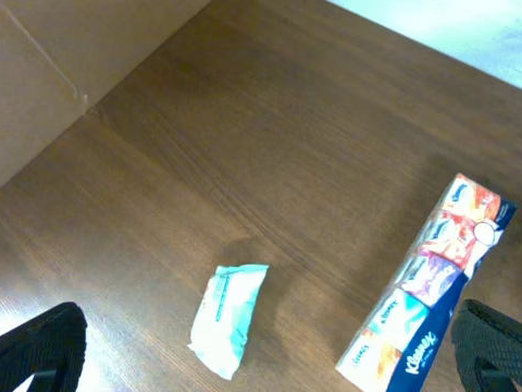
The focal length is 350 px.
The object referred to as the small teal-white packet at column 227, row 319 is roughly 11.3 cm long.
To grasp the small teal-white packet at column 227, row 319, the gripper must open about 6.1 cm.
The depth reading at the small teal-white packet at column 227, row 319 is 38.6 cm.
